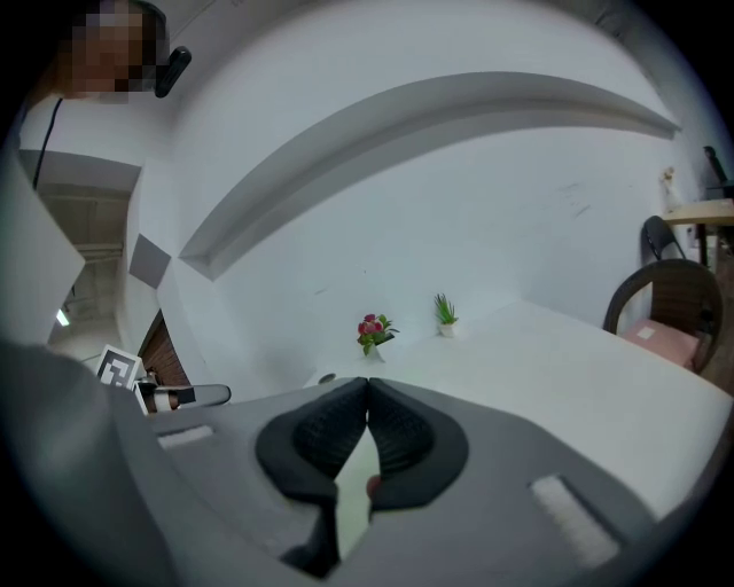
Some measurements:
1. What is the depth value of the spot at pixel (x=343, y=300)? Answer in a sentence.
I'd estimate 0.595 m.
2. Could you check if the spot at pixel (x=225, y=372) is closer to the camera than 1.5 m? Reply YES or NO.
YES
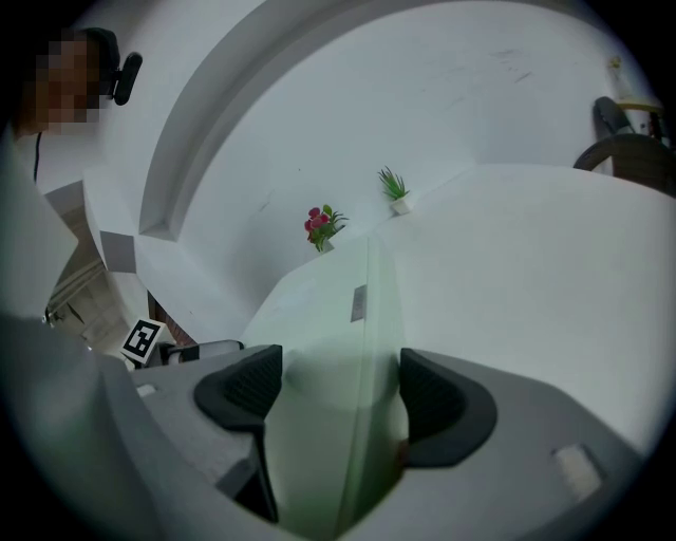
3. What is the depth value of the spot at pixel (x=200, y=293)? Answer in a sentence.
I'd estimate 0.679 m.
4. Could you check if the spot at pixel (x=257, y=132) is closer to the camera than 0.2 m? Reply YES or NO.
NO
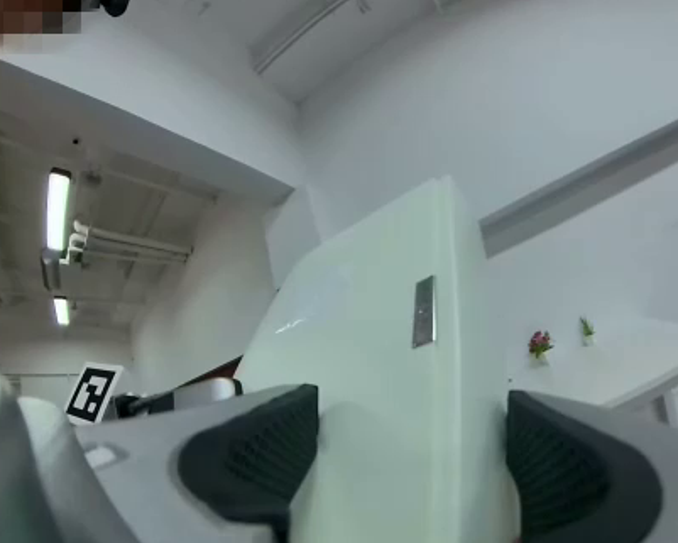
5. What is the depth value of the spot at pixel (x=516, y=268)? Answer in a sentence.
I'd estimate 1.026 m.
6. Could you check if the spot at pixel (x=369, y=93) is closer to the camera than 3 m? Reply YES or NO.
YES
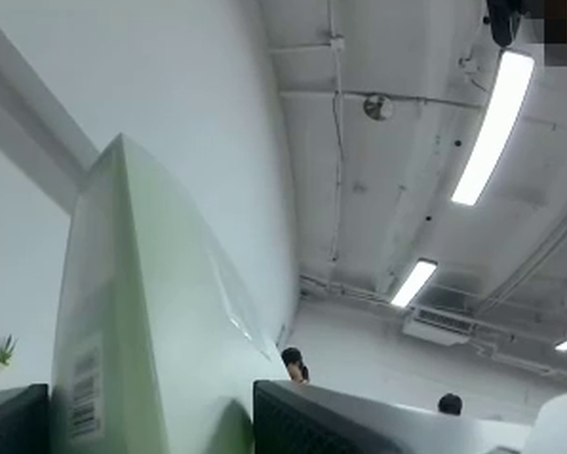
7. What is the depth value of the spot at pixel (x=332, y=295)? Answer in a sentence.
I'd estimate 5.107 m.
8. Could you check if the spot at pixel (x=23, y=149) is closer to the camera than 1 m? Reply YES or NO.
YES
